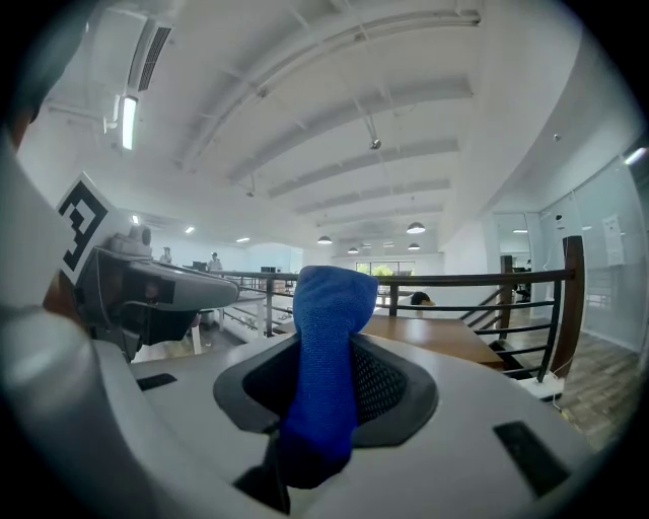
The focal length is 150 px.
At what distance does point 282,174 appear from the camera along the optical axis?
147.24 inches

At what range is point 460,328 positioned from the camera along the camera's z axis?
0.654m

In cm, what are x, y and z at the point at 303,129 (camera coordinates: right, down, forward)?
(-43.7, -241.9, 231.6)

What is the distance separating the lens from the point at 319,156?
10.240 ft

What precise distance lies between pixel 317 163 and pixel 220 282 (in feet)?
13.155

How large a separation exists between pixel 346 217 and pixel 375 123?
3658mm

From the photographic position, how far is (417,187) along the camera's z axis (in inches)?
145.66

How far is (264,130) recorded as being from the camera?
2268 mm

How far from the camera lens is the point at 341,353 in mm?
86

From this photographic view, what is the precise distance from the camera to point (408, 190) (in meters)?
3.842

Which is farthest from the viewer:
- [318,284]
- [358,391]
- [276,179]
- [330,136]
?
[276,179]

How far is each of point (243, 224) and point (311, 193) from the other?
2.517 metres

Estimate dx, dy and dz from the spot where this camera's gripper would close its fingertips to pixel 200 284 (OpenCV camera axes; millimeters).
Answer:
(-103, -32, 4)

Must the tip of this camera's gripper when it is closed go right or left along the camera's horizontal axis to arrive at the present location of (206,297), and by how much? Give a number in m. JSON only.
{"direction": "left", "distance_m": 0.101}

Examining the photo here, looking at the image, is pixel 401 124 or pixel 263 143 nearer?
pixel 401 124

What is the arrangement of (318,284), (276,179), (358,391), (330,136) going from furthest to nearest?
(276,179)
(330,136)
(318,284)
(358,391)

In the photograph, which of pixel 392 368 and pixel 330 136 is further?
pixel 330 136

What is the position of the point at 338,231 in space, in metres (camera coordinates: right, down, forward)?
(0.432, -1.146, 6.075)

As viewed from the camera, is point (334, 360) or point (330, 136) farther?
point (330, 136)

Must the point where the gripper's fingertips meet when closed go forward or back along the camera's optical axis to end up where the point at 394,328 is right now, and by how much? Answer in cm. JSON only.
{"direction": "forward", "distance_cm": 67.2}

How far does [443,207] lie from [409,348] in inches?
227.51

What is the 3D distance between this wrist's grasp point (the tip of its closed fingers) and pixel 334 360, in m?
0.027

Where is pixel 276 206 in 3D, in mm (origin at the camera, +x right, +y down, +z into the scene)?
(-1830, -1938, 5198)

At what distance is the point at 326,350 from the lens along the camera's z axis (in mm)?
85

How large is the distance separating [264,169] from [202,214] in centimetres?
261.7

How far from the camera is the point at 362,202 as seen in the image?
4.685 meters

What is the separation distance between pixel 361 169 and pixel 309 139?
1544mm
